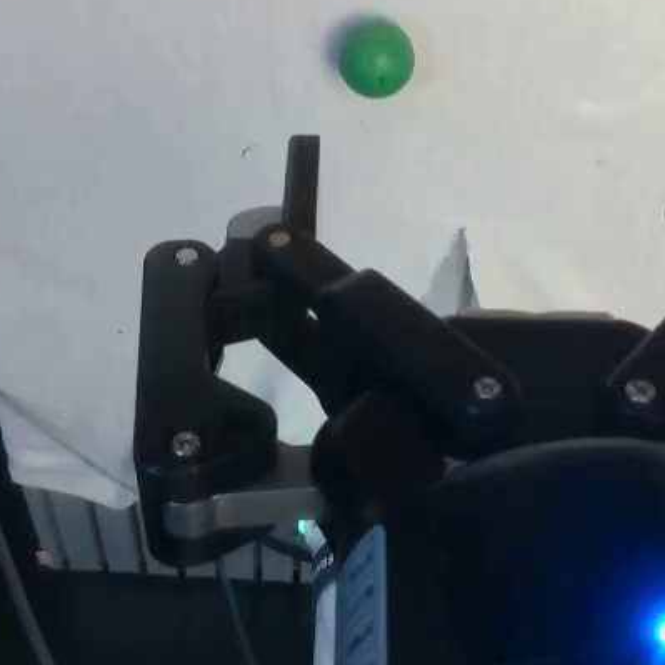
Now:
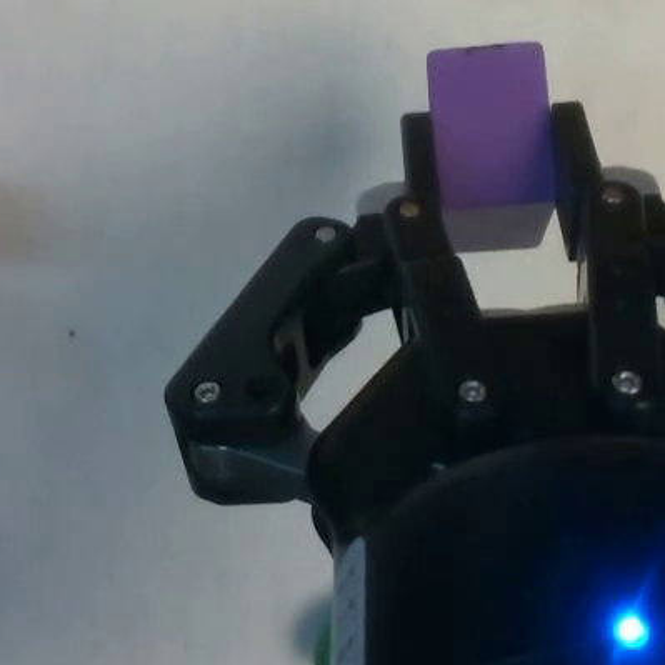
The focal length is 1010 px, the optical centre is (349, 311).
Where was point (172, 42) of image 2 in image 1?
out of view
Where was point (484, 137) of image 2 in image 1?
out of view
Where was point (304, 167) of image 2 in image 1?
out of view
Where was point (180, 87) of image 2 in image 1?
out of view
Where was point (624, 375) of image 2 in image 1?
moved
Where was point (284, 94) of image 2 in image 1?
out of view
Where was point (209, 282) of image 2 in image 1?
out of view
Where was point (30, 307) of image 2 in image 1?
out of view
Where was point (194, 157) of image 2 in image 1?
out of view
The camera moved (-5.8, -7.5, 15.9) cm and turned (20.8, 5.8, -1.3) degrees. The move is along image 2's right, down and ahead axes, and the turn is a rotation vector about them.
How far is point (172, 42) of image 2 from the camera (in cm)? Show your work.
Same point in image 1: out of view, so can't triangulate
Depth by eye ≈ 32.9 cm
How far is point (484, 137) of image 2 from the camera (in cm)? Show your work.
Same point in image 1: out of view, so can't triangulate
Depth by eye ≈ 20.7 cm
